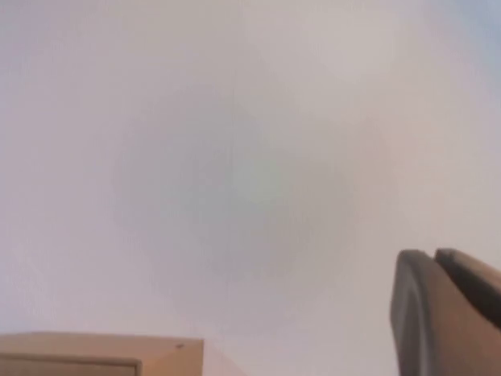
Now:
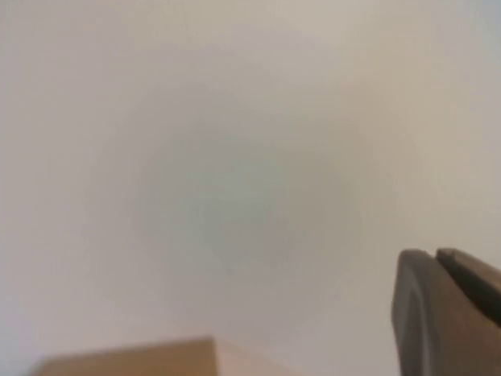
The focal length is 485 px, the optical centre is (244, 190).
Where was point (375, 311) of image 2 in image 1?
[355, 324]
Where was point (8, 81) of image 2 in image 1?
[93, 50]
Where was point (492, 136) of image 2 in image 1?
[474, 175]
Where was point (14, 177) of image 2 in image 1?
[70, 123]
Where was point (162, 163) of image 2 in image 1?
[192, 138]
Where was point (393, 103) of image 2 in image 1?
[391, 129]
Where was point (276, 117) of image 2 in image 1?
[294, 121]
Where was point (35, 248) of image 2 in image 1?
[64, 187]
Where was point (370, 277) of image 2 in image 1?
[354, 285]
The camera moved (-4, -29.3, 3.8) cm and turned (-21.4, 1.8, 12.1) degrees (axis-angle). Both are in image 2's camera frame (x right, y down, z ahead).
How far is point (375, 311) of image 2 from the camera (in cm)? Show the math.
Same point in image 1: (355, 324)
Lens distortion: small
Without the rotation = (355, 324) rotated by (21.4, -1.8, -12.1) degrees = (343, 117)
Shift in y = 117 − 311 = -194 px
Pixels from centre = 117 − 190 = -73 px
Depth = (focal length × move down − pixels from centre × move ahead) / shift = (485 × (-29.3) − (-73) × 3.8) / (-194) = (-14210.5 − (-277.4)) / (-194) = -13933.1 / (-194) = 71.8 cm
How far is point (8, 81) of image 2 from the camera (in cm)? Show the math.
Same point in image 1: (93, 50)
Lens distortion: small
Without the rotation = (93, 50) rotated by (21.4, -1.8, -12.1) degrees = (-9, -136)
Shift in y = -136 − 81 = -217 px
Pixels from centre = -136 − 190 = -326 px
Depth = (focal length × move down − pixels from centre × move ahead) / shift = (485 × (-29.3) − (-326) × 3.8) / (-217) = (-14210.5 − (-1238.8)) / (-217) = -12971.7 / (-217) = 59.8 cm
